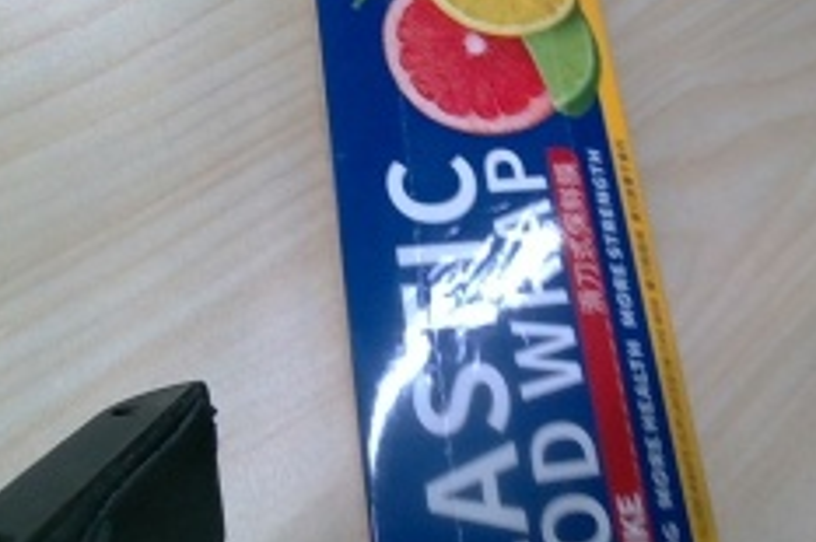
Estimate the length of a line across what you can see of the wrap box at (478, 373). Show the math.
True size ≈ 5.1 cm
Opposite edges: (354, 386), (674, 353)
Apparent size = √((674 - 354)² + (386 - 353)²) = 322 px
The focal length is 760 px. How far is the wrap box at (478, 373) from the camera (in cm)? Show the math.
Depth = focal length · true size / apparent size = 760 · 5.1 / 322 = 12.0 cm
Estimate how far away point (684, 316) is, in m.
0.182
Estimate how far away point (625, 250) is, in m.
0.125
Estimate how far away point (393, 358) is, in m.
0.113
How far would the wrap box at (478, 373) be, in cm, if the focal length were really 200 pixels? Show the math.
Depth = focal length · true size / apparent size = 200 · 5.1 / 322 = 3.2 cm
